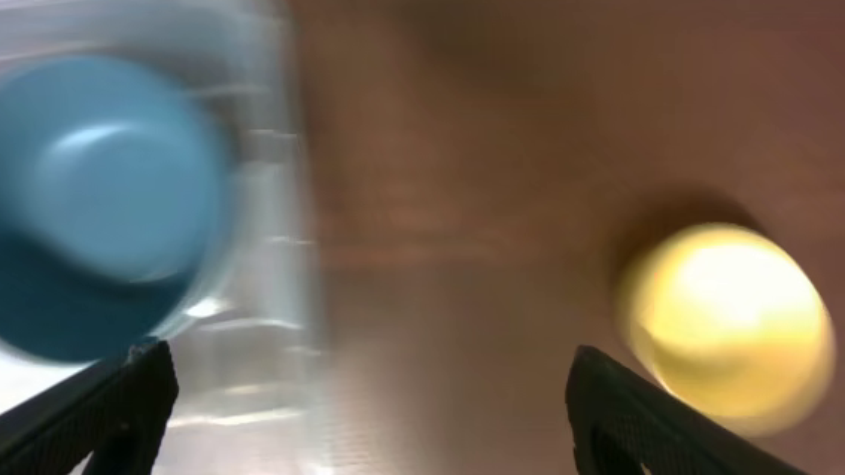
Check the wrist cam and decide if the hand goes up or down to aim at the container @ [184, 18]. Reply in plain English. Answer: Head up to aim at the container.
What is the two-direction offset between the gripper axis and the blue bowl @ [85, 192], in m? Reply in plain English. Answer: It's 0.187 metres left and 0.055 metres down in the gripper's frame.
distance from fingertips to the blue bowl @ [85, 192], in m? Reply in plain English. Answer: 0.296 metres, roughly.
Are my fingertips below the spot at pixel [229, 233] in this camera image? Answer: Yes.
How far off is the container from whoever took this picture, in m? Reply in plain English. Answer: 0.369 metres from the camera.
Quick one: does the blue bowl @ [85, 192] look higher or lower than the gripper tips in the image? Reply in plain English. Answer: In the image, the blue bowl @ [85, 192] appears higher than the gripper tips.
